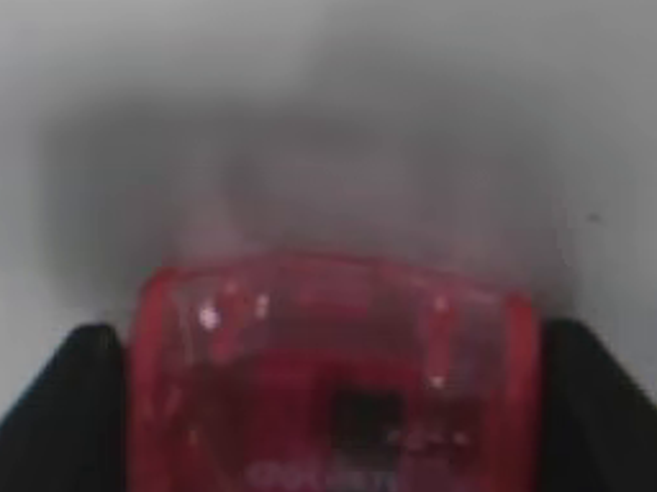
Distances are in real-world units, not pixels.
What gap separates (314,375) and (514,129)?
29mm

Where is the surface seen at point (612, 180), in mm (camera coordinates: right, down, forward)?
(26, -6, 115)

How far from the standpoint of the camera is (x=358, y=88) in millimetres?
114

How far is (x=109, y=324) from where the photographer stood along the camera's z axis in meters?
0.127

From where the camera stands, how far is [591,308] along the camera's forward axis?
121mm

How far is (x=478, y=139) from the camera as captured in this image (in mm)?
114

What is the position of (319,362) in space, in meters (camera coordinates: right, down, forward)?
(-0.001, 0.010, 0.107)

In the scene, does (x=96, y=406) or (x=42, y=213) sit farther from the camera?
(x=42, y=213)

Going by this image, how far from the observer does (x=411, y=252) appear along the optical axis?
4.75 inches

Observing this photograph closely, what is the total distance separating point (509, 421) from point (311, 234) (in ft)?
0.087

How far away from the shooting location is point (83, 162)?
0.121 meters

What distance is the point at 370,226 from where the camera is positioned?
0.120 metres

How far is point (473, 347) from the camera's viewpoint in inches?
4.29

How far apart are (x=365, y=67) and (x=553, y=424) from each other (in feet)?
0.114
